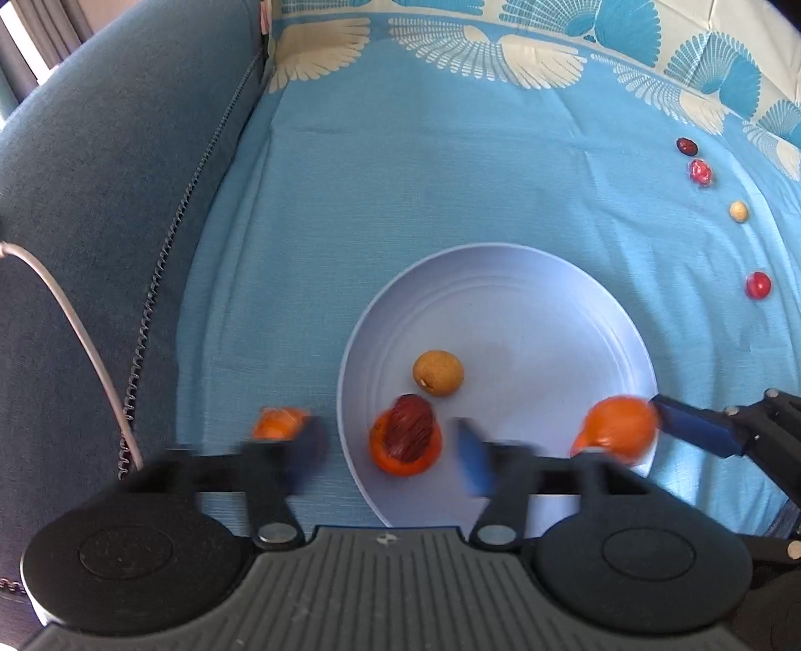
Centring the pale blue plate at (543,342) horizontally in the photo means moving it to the left.
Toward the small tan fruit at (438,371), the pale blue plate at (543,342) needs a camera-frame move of 7.2 centimetres to the left, 1.5 centimetres down and 2.2 centimetres back.
